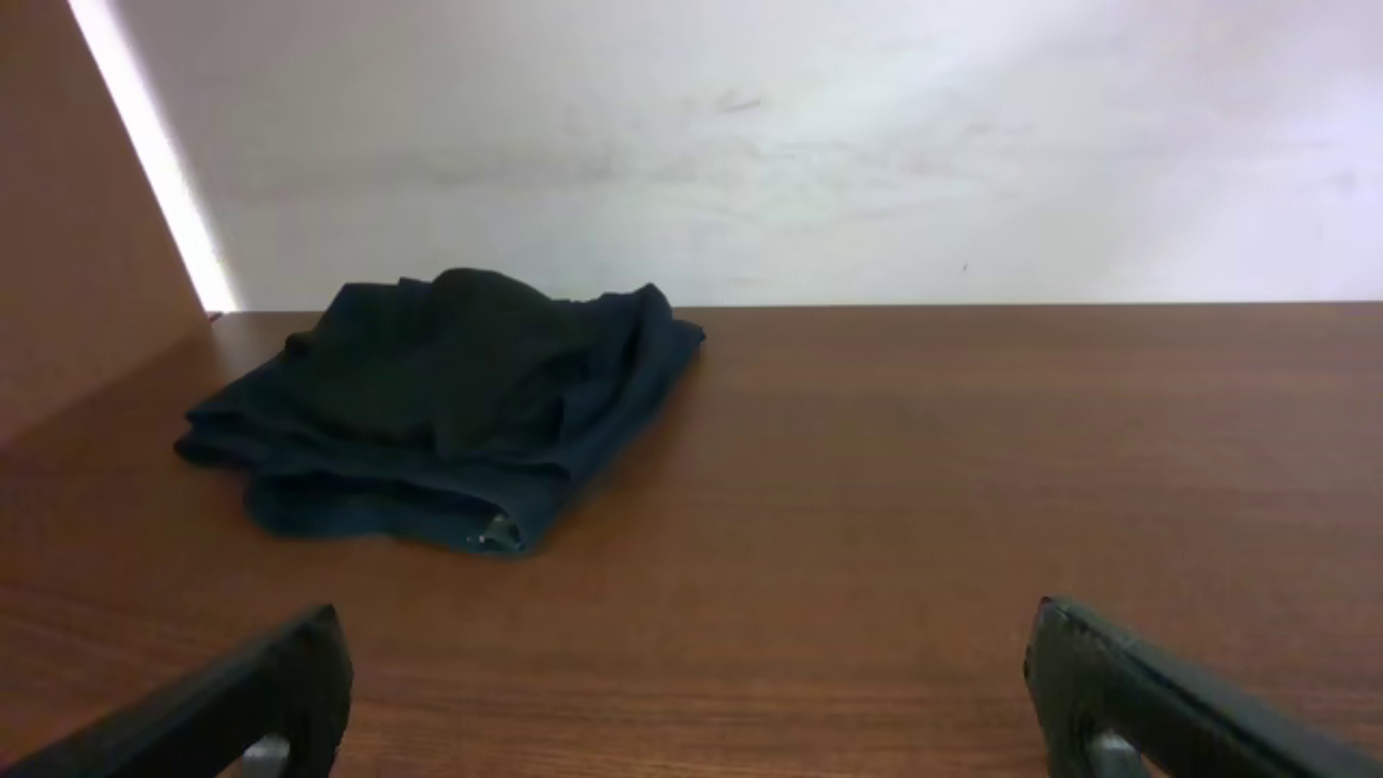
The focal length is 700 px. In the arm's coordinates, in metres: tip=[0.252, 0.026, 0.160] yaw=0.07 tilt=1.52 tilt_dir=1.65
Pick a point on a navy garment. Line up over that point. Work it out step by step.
Navy garment: pixel (342, 483)
Where the gripper would land: below the picture
Offset right in the picture ≈ -0.204 m
Offset up in the picture ≈ 0.245 m
Picture right, in the arm's axes = (cos(yaw), sin(yaw)) = (cos(0.07), sin(0.07)) = (0.998, 0.070)
Picture up, in the arm's axes = (-sin(yaw), cos(yaw)) = (-0.070, 0.998)
Move = offset right × picture right + offset up × picture up = -0.204 × (0.998, 0.070) + 0.245 × (-0.070, 0.998) = (-0.221, 0.230) m
Target = tip + move = (0.252, 0.026) + (-0.221, 0.230) = (0.031, 0.256) m
Length of the move = √((-0.221)² + 0.230²) = 0.319 m
Lined up to begin with (within 0.02 m)? 0.319 ≥ 0.02, so no
